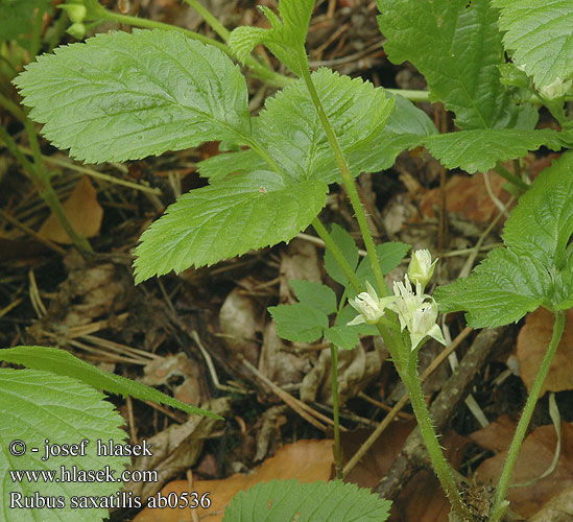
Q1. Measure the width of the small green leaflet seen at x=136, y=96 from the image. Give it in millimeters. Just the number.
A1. 29

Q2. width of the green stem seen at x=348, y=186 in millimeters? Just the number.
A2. 2

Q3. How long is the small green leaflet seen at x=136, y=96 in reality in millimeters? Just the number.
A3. 50

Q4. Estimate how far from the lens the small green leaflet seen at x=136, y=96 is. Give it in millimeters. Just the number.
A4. 217

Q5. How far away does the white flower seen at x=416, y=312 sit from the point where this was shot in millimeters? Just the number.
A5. 198

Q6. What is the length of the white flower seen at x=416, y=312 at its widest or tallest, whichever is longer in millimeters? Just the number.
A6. 15

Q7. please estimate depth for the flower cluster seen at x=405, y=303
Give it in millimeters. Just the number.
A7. 202

